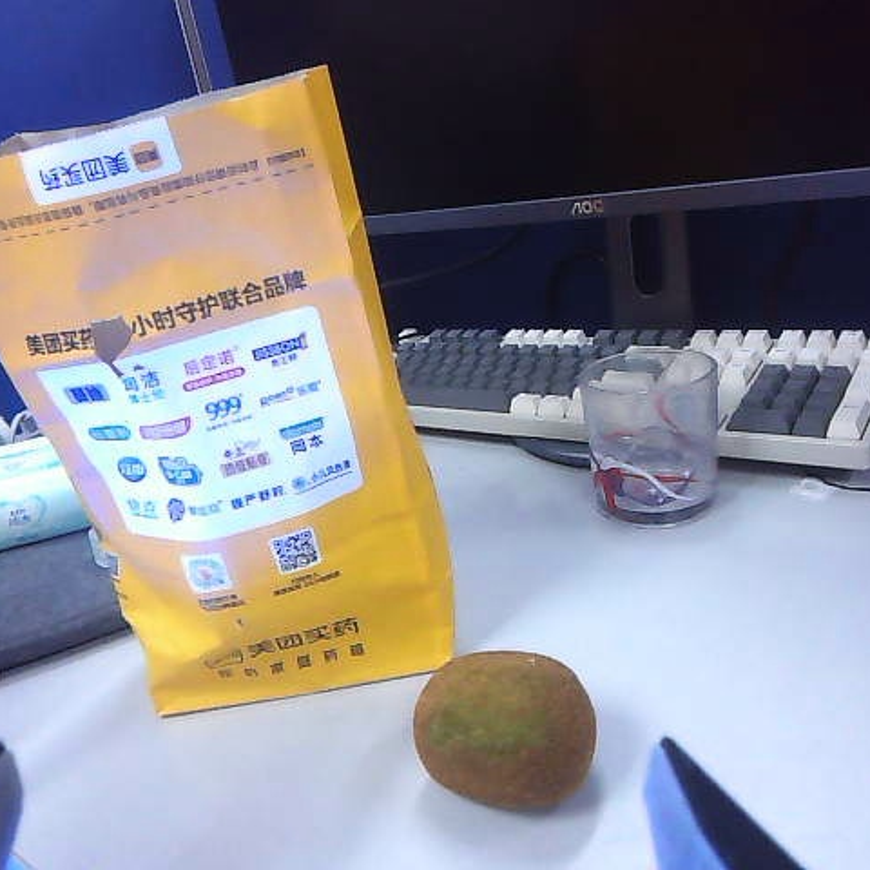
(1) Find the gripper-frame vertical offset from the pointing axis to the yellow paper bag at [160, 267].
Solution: You'd move 0.026m down.
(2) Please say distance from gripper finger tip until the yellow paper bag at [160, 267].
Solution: That's about 0.247m.
